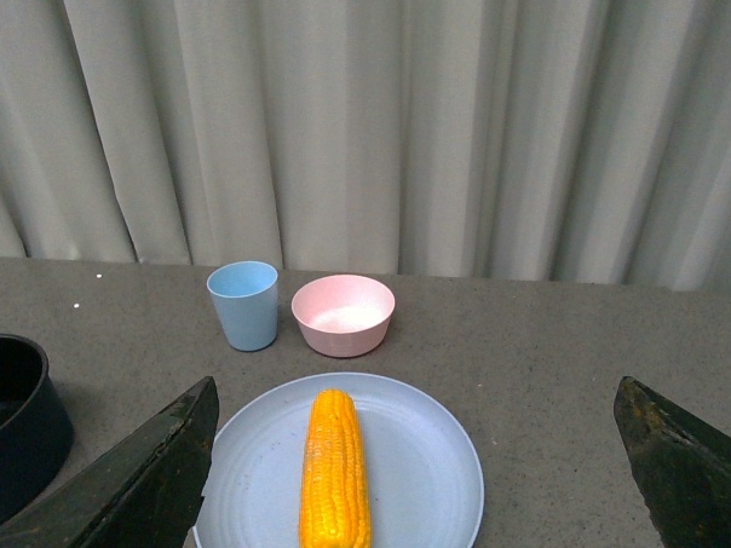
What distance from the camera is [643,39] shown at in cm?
54.5

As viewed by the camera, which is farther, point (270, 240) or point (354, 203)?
point (270, 240)

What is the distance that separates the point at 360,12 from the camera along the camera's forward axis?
21.07 inches

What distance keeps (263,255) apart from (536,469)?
0.46 meters

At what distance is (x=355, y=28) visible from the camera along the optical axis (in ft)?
1.78

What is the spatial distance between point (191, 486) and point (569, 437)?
43.2 centimetres

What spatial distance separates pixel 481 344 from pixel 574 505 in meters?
0.21

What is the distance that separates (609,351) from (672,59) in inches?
13.29

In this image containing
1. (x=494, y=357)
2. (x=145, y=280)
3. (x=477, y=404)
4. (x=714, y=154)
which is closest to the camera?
(x=477, y=404)

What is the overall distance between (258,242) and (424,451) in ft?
1.30

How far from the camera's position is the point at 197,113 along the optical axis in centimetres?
59.4

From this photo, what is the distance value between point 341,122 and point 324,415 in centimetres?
36.0

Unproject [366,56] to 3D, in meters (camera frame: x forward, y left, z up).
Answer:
(0.560, -0.001, 0.253)

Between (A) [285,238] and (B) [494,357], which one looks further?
(A) [285,238]

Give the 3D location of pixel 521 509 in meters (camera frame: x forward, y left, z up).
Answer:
(0.379, -0.124, -0.189)

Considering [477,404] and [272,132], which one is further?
[272,132]

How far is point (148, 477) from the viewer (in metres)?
0.07

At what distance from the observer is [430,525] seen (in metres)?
0.36

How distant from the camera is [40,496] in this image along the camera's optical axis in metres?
0.40

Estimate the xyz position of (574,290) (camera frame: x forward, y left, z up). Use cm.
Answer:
(66.6, -29.0, -2.4)

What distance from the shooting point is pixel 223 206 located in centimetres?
66.2

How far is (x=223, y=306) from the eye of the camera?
0.52 m

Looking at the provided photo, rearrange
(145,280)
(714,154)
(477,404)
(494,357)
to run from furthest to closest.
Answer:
(145,280) > (714,154) > (494,357) > (477,404)
